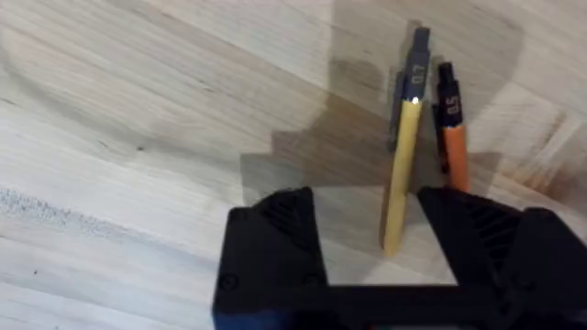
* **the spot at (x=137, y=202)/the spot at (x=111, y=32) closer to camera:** the spot at (x=111, y=32)
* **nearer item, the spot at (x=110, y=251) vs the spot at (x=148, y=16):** the spot at (x=148, y=16)
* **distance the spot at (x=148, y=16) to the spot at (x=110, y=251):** 0.159 meters
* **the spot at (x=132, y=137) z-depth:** 0.185 meters
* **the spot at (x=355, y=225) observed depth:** 0.221 meters
